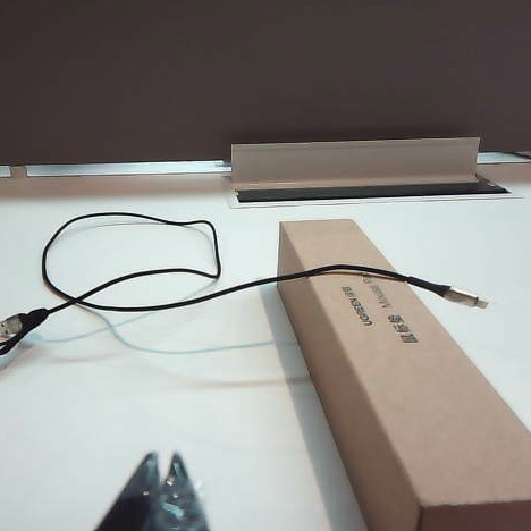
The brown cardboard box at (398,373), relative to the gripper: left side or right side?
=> right
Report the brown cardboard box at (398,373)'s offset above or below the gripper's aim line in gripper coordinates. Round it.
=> down 10 cm
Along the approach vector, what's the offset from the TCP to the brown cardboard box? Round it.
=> 14 cm
